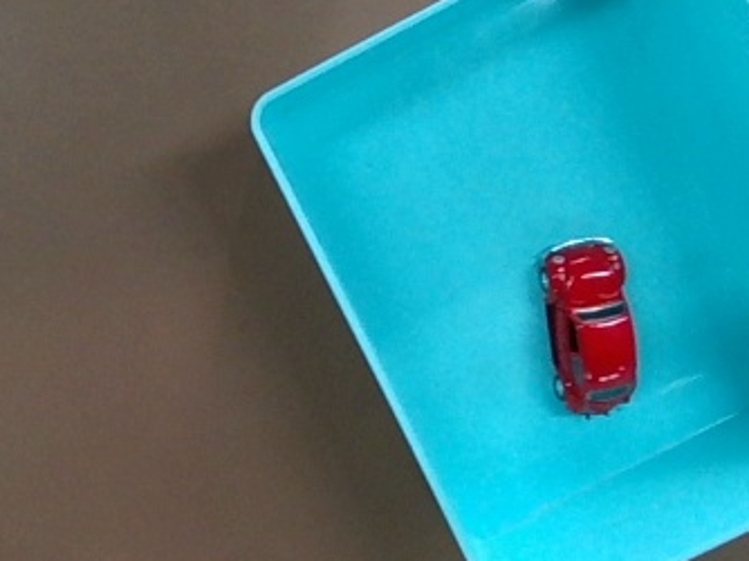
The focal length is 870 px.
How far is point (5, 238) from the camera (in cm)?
51.9
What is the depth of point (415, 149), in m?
0.513
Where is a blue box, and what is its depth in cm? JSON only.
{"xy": [377, 290], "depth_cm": 53.0}
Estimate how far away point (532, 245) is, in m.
0.527
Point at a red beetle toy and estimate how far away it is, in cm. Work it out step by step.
Location: (588, 326)
Endpoints: (581, 242), (602, 413)
Size in the image = √((602 - 581)² + (413 - 242)²) = 172 px
Actual size ≈ 10.5 cm
Depth = focal length · actual size / size in the image = 870 · 10.5 / 172 = 53.1 cm
